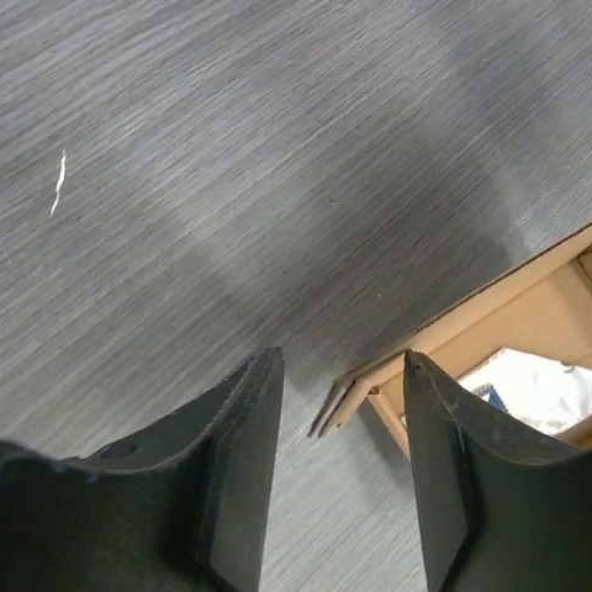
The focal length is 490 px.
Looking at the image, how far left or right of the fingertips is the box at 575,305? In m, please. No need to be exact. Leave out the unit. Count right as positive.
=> 0.12
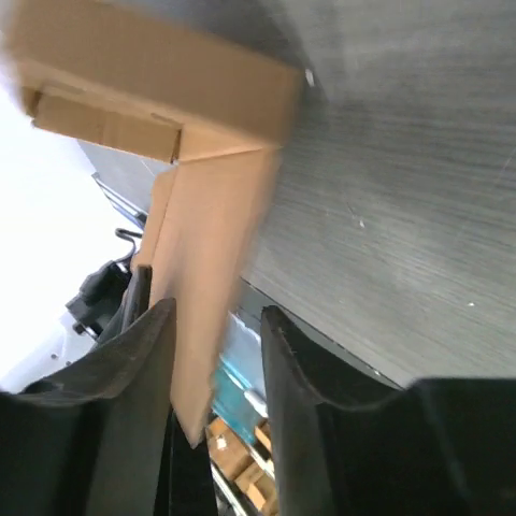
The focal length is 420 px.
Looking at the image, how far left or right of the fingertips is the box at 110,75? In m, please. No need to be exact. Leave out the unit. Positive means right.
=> -0.03
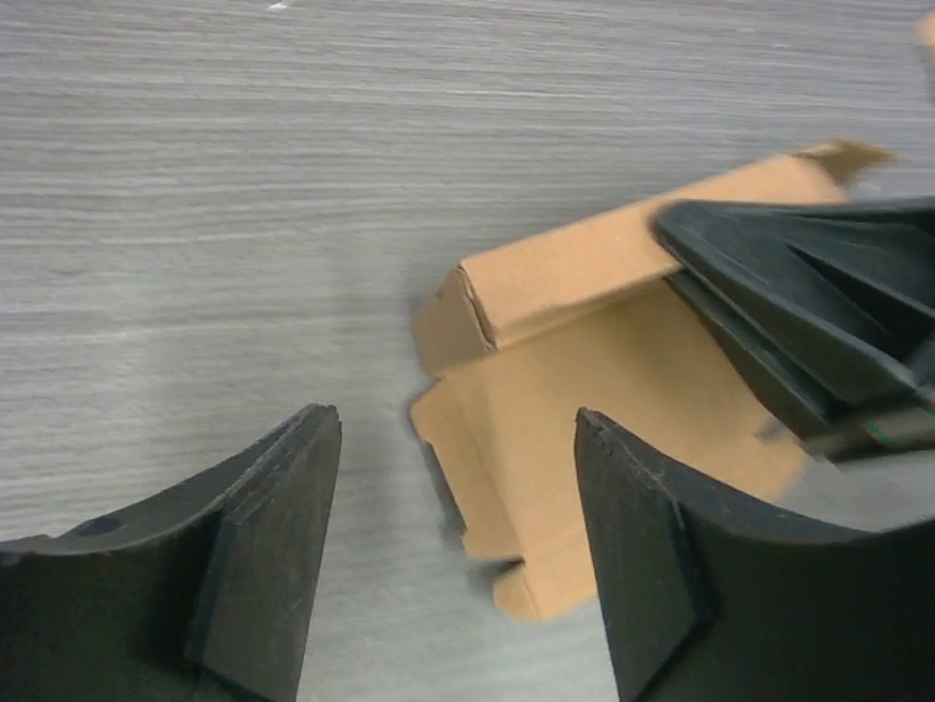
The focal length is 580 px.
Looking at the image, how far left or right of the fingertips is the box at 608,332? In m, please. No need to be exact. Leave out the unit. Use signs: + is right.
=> 0.07
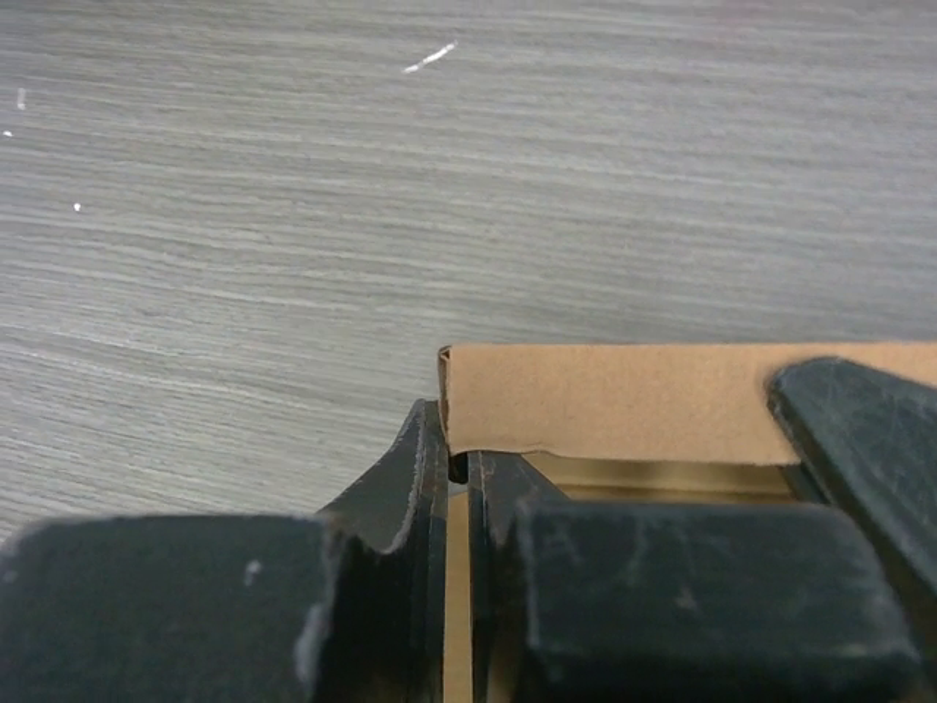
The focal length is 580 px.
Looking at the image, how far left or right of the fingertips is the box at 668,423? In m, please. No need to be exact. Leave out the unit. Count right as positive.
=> 0.04
